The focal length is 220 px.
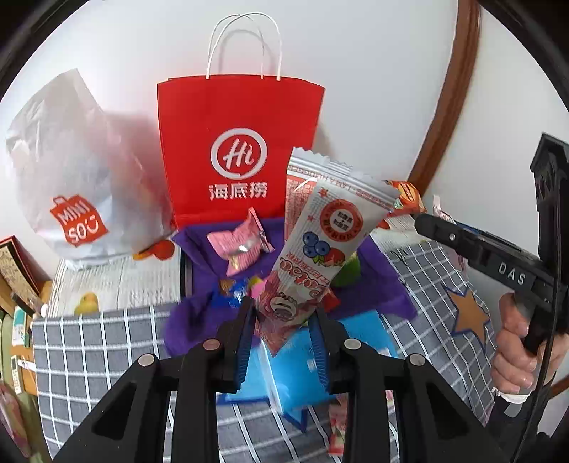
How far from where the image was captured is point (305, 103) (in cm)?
25.8

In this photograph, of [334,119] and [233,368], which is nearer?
[233,368]

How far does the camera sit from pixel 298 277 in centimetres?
8.5

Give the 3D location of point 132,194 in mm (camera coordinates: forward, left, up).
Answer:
(265, 221, 78)

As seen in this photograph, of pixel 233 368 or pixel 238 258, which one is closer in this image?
pixel 233 368

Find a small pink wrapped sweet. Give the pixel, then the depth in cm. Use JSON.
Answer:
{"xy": [242, 245], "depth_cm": 32.3}

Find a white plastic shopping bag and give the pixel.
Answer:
(70, 170)

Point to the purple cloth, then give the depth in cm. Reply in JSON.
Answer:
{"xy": [377, 278], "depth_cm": 35.1}

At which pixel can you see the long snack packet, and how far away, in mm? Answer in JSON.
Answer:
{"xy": [312, 256], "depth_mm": 78}

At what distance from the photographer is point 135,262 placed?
1.043ft

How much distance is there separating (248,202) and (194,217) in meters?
0.098

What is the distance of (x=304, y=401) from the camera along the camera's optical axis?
177 millimetres

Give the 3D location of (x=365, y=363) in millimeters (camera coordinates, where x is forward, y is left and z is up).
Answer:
(63, -29, -39)

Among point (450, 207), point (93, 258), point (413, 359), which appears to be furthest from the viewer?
point (450, 207)

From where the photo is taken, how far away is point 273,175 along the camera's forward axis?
13.40 inches

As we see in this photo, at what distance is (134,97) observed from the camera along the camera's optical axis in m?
0.242

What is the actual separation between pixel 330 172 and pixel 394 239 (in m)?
0.467

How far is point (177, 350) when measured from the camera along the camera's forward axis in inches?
8.64

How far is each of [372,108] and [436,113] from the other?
10.27 inches

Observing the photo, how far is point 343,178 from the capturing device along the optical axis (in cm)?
6.4

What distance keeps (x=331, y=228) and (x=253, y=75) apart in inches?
14.47
